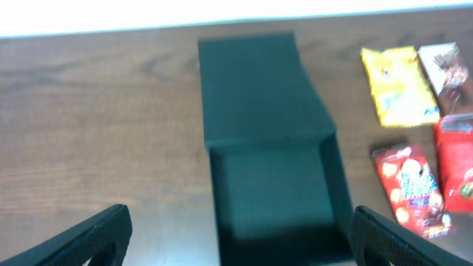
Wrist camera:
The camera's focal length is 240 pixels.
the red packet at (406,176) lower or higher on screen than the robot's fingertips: higher
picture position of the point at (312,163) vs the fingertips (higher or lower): higher
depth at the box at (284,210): 40.4 centimetres
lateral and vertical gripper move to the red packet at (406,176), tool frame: 27.2 centimetres right, 16.0 centimetres down
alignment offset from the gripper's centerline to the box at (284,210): 7.9 centimetres right, 22.2 centimetres down
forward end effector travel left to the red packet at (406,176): 24.3 centimetres
